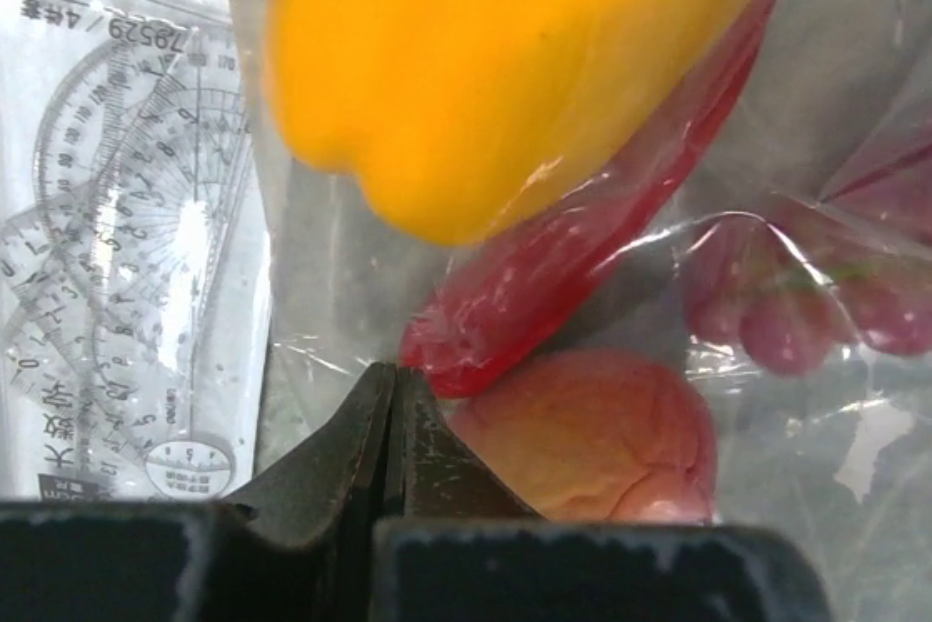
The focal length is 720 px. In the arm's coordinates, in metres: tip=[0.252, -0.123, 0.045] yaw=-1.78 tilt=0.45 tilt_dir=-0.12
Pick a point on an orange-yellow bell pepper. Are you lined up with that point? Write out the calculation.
Orange-yellow bell pepper: pixel (496, 15)
Going straight down, the gripper lands at: (413, 290)
Error right in the picture: about 0.017 m
Error up in the picture: about 0.071 m
Picture right, in the arm's axes = (cos(yaw), sin(yaw)) = (cos(-1.78), sin(-1.78)) = (-0.208, -0.978)
Picture up, in the arm's axes = (-sin(yaw), cos(yaw)) = (0.978, -0.208)
Move = error right * picture right + error up * picture up = 0.017 * (-0.208, -0.978) + 0.071 * (0.978, -0.208) = (0.066, -0.031) m
Target = tip + move = (0.252, -0.123) + (0.066, -0.031) = (0.318, -0.154) m
Distance to move = sqrt(0.066^2 + (-0.031)^2) = 0.073 m
Lined up (within 0.02 m)? 0.073 >= 0.02, so no
